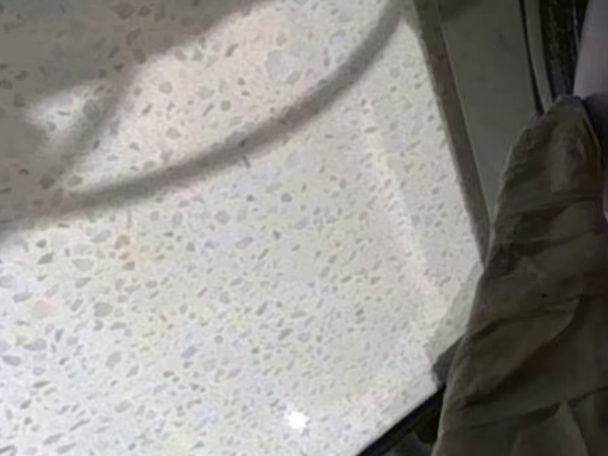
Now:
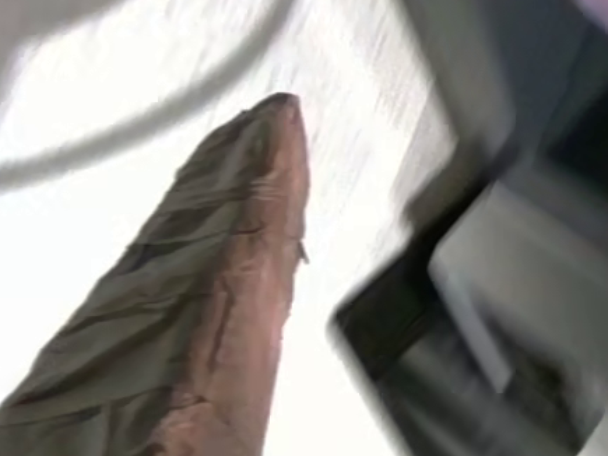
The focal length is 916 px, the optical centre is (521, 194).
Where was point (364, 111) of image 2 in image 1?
[410, 290]
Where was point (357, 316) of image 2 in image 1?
out of view
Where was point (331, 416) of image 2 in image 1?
out of view
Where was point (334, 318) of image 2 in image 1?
out of view
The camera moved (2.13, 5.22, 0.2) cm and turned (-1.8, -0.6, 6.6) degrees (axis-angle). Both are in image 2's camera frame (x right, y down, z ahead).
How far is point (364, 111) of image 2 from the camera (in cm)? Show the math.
In image 1: (410, 290)
Lens distortion: small
Corrected for the turn = (410, 290) rotated by (1.8, 0.6, -6.6) degrees = (430, 272)
Shift in y = 272 - 111 = 161 px
Pixels from centre = 272 - 194 = 78 px
Depth = (focal length * move down - pixels from centre * move ahead) / shift = (916 * 5.22 - 78 * 0.2) / 161 = (4781.52 - 15.6) / 161 = 4765.92 / 161 = 29.6 cm
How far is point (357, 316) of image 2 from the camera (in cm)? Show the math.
In image 1: out of view, so can't triangulate
Estimated depth ≈ 34.1 cm
